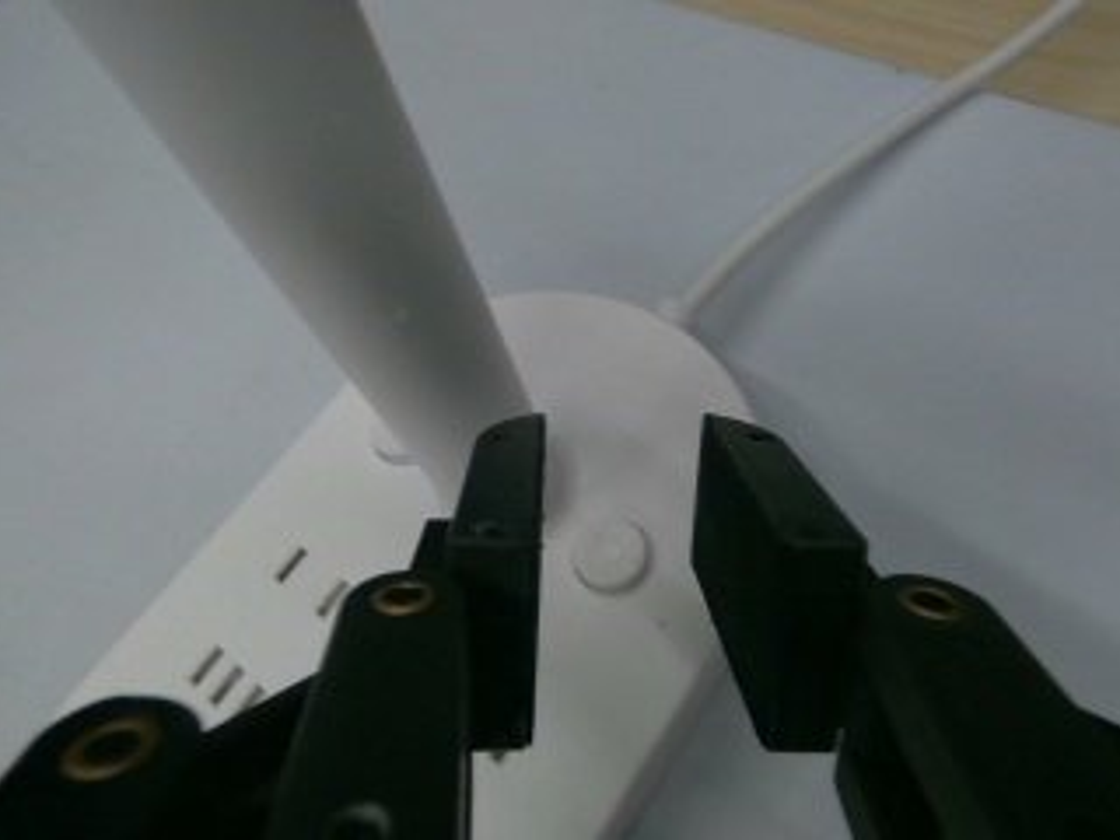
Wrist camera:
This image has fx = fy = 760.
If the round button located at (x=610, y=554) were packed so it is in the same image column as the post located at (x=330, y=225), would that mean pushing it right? no
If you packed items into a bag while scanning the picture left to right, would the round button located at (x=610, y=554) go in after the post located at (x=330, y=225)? yes
